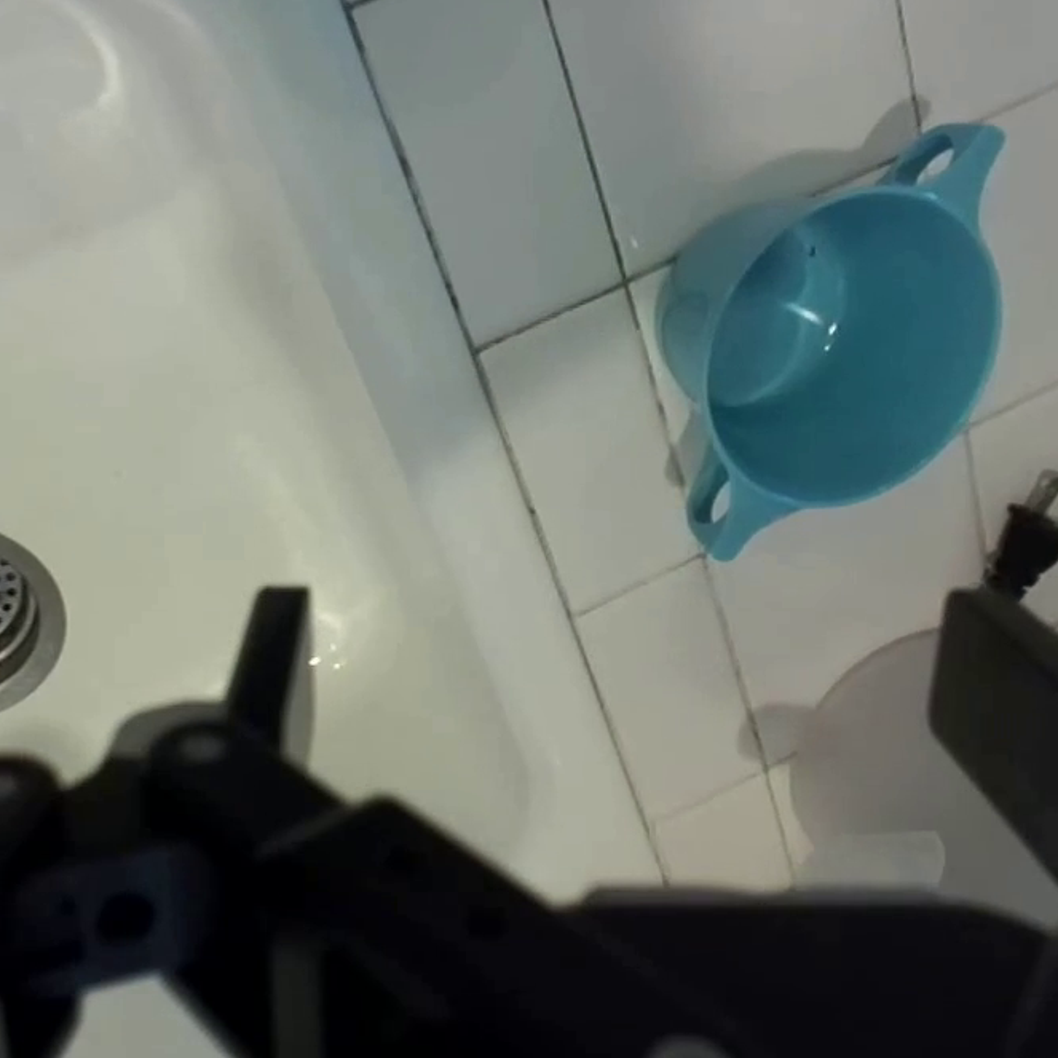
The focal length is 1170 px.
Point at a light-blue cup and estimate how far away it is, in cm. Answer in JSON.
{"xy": [829, 310], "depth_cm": 40.0}
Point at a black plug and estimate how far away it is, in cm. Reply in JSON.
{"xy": [1034, 546], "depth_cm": 45.6}
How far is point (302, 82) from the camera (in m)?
0.336
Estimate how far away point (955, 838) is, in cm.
40.1
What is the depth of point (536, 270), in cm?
37.7
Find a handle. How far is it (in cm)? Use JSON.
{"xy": [971, 142], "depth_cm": 32.8}
